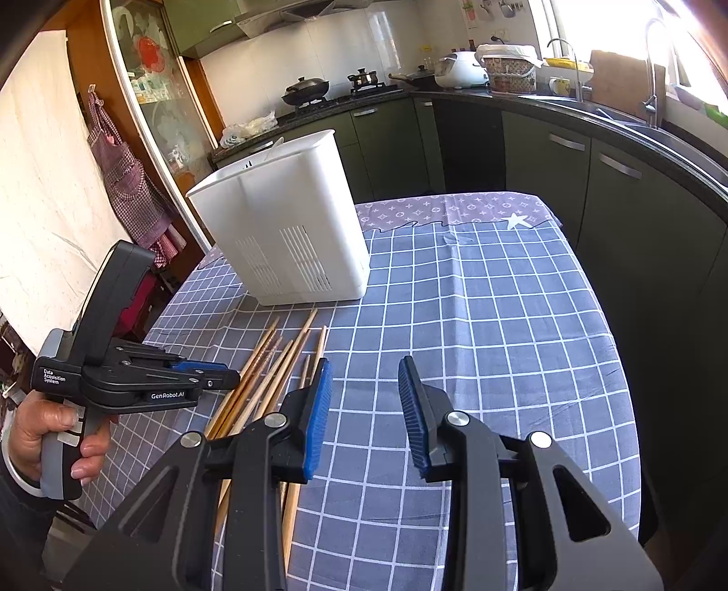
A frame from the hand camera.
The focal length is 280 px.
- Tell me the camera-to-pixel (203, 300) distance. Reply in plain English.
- I'd say 371 mm.
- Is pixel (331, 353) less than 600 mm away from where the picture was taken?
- Yes.
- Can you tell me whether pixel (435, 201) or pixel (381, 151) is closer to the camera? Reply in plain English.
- Pixel (435, 201) sits closer.
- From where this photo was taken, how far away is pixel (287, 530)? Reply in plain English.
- Close to 137 mm.
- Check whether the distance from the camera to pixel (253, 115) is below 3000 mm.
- Yes.
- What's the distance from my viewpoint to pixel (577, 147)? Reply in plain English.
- Maybe 467 mm.
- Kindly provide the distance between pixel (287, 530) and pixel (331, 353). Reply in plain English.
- It's about 154 mm.
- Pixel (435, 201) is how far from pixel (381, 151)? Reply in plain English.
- About 1435 mm.
